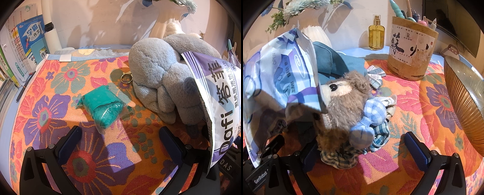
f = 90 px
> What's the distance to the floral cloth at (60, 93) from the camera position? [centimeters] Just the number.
14.1
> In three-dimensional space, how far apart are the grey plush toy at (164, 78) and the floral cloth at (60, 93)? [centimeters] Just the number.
16.2
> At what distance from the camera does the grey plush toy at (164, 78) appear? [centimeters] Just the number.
8.7
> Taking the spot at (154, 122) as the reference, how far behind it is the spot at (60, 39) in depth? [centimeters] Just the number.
14.5
